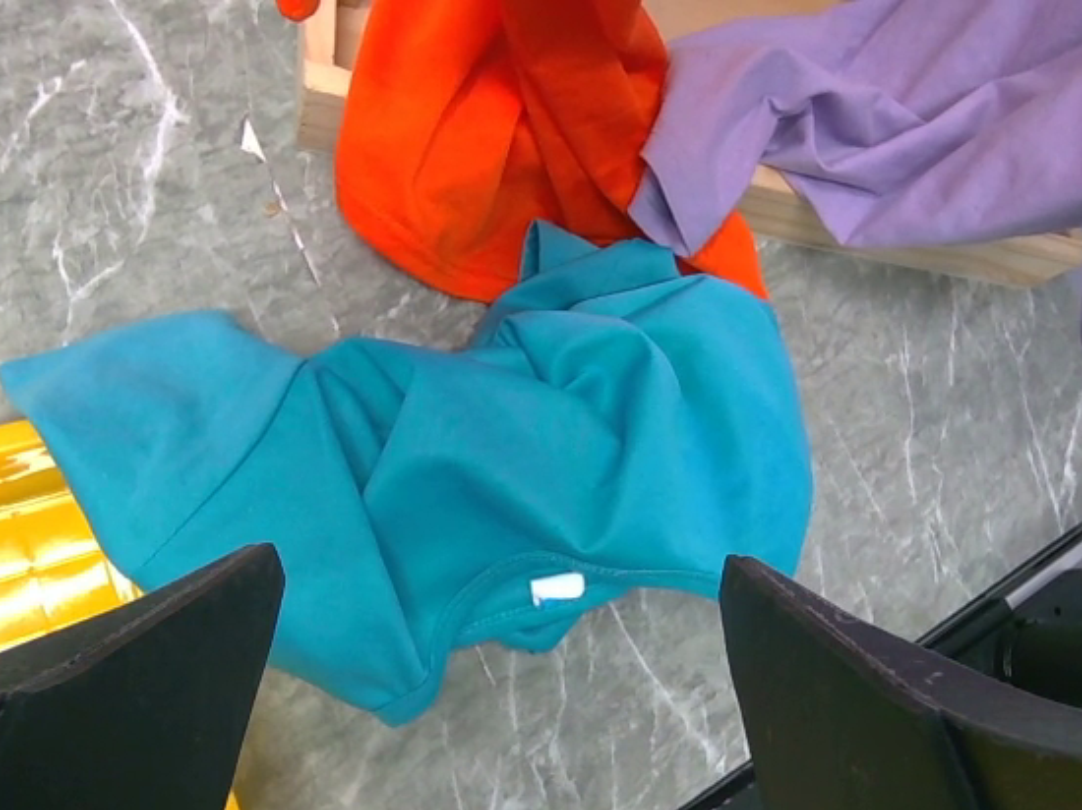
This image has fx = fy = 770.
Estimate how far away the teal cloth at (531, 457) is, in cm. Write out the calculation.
Physical span ≈ 31.8 cm
Opposite edges: (113, 561), (795, 393)
Span in pixels = √((795 - 113)² + (561 - 393)²) = 702 px
Distance from the camera = focal length × physical span / span in pixels = 770 × 31.8 / 702 = 34.9 cm
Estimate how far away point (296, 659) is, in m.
0.308
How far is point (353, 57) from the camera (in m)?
0.398
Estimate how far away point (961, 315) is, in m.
0.582
